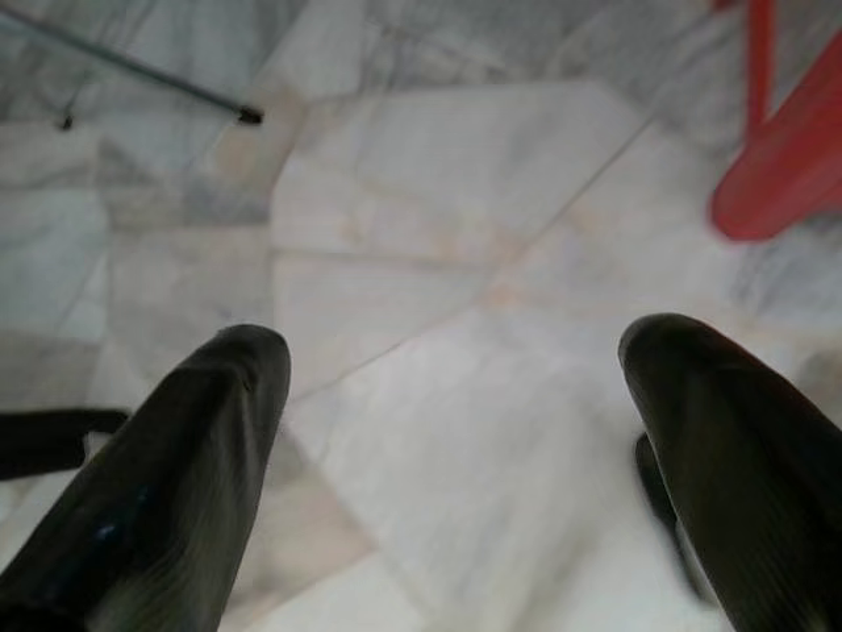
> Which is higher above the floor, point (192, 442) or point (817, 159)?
point (192, 442)
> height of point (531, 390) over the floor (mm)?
0 mm
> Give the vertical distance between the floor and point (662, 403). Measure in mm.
567 mm
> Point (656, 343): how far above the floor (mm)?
562 mm
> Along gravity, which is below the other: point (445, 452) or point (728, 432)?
point (445, 452)
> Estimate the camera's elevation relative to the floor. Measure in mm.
661 mm
